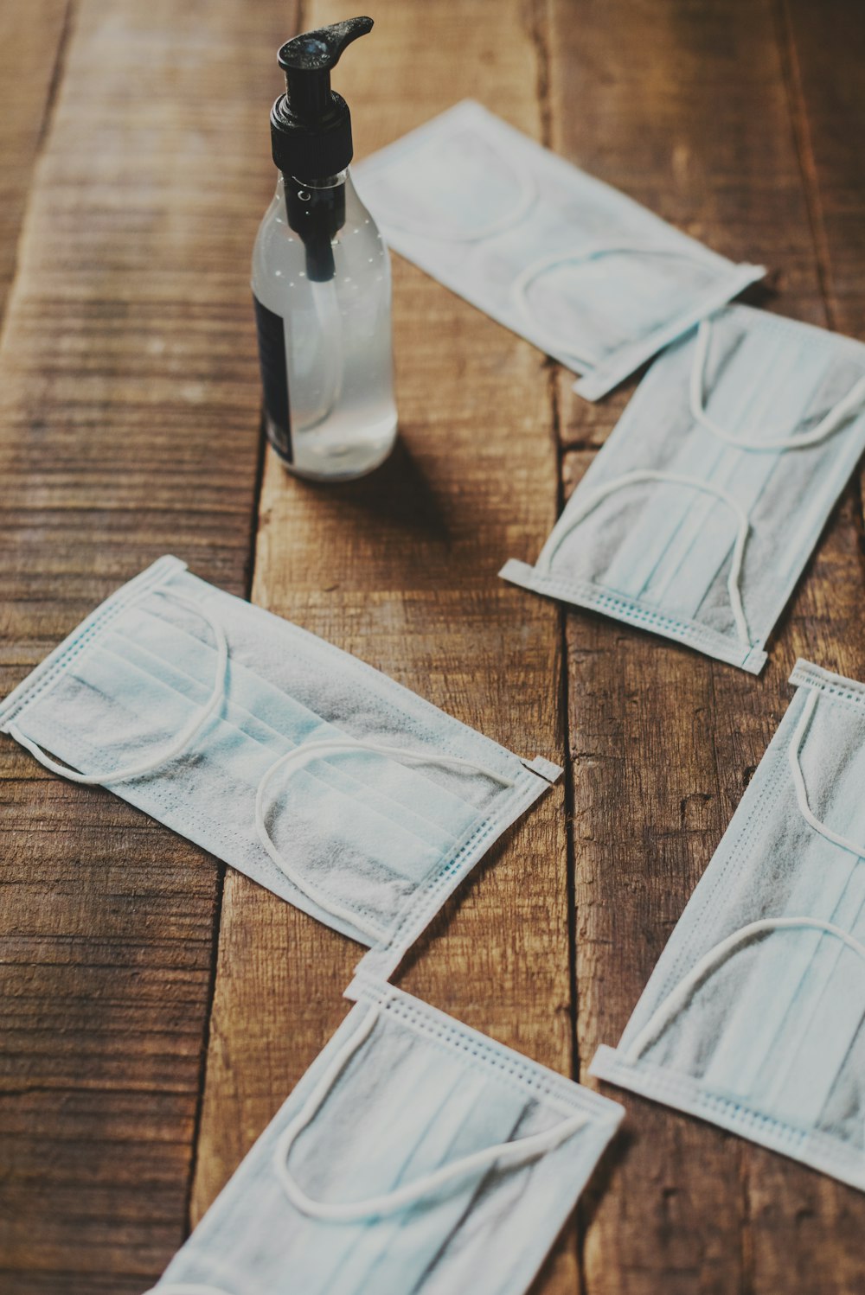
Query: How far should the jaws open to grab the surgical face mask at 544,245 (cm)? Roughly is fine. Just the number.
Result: 8
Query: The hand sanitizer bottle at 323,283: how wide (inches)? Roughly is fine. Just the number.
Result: 2
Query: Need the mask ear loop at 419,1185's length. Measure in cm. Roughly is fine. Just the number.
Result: 10
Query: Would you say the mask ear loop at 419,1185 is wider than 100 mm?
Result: no
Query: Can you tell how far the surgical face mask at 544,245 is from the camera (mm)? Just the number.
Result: 819
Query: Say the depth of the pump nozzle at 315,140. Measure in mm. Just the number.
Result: 623
